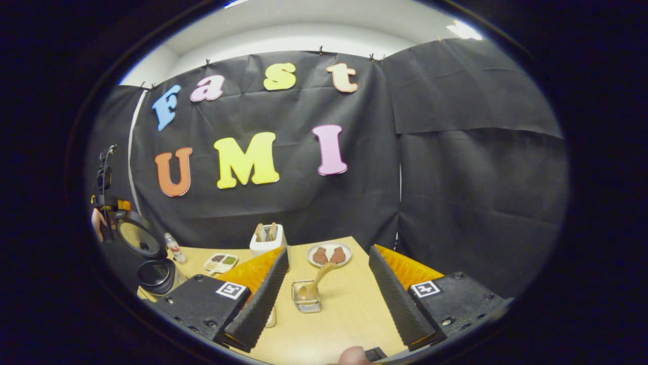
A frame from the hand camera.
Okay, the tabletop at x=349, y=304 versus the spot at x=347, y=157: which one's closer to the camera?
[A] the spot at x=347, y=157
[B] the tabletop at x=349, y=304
B

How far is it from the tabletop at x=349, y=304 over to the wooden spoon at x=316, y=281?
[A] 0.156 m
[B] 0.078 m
A

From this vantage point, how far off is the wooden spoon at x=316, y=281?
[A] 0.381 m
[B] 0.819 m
A

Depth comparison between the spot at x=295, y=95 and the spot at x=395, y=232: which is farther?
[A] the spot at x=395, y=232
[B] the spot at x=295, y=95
A

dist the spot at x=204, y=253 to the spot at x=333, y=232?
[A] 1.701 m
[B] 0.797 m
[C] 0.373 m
B

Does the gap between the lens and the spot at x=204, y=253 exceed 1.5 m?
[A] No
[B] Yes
A

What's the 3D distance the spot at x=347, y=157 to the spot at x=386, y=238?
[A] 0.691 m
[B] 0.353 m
A

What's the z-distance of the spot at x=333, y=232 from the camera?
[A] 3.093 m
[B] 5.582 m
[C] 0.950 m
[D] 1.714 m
C

